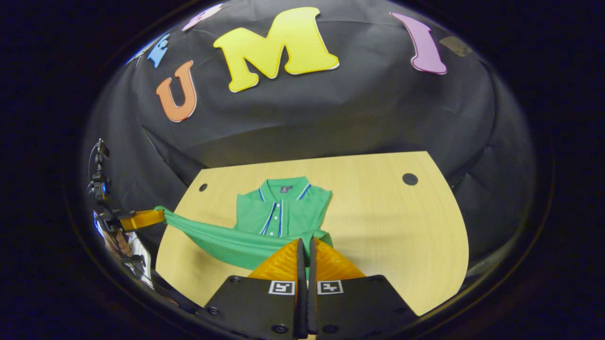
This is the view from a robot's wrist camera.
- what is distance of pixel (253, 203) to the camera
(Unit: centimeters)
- About 46.8 centimeters.
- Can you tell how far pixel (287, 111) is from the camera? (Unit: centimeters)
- About 43.0 centimeters.
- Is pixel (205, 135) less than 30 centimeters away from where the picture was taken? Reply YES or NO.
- NO
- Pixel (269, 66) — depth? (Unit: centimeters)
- Roughly 31.8 centimeters.
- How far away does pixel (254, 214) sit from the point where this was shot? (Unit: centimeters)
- About 43.6 centimeters.
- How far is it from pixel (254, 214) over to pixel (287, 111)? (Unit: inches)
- About 14.7 inches, straight-line.
